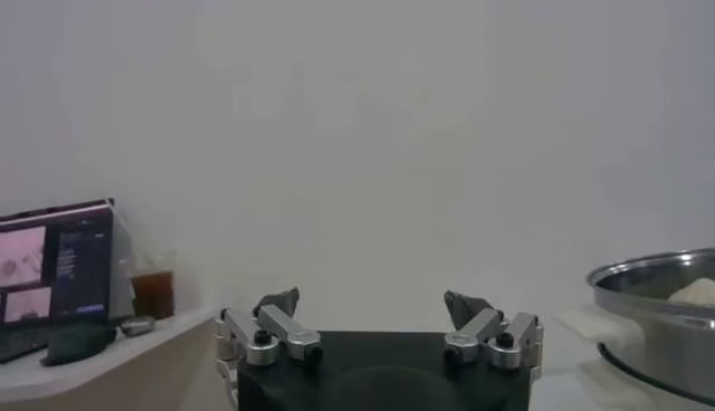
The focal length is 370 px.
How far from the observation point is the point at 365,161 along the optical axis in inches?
28.17

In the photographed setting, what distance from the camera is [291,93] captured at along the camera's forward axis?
734mm

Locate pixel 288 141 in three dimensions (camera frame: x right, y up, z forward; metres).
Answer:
(-0.141, 0.131, 0.734)

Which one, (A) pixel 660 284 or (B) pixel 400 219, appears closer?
(A) pixel 660 284

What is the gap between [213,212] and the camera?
751 millimetres

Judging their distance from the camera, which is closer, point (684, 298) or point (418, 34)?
point (684, 298)

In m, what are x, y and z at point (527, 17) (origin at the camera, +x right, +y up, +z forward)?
(0.318, 0.357, 0.687)

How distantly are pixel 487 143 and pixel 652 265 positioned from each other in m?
0.331

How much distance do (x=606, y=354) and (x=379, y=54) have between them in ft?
1.982

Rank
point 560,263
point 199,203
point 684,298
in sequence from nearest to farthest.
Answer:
point 684,298, point 560,263, point 199,203

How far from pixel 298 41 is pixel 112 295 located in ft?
2.090

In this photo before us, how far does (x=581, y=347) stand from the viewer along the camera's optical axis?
0.659m

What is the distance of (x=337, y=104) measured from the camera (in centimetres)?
72.3

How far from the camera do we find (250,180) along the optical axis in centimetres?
74.2

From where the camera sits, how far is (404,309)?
27.69 inches

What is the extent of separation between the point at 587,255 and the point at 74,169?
1054mm

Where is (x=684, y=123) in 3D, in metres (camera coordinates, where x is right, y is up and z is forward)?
(0.576, 0.148, 0.645)

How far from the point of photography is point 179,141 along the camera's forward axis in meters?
0.760

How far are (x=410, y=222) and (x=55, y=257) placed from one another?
73.1 centimetres

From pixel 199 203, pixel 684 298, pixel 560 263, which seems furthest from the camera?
pixel 199 203

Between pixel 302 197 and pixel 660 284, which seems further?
pixel 302 197

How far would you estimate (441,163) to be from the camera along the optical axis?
69.9 cm

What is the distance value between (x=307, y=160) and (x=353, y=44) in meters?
0.245
